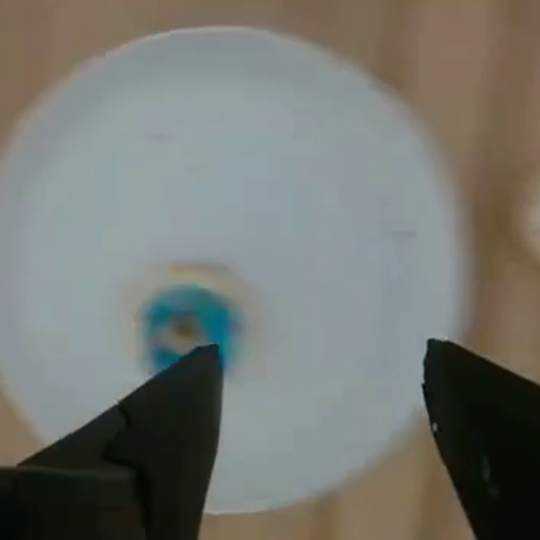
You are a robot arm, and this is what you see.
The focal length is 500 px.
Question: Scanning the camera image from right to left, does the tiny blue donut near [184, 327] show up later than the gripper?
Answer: yes

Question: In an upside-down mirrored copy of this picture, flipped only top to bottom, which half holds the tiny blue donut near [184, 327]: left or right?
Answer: left

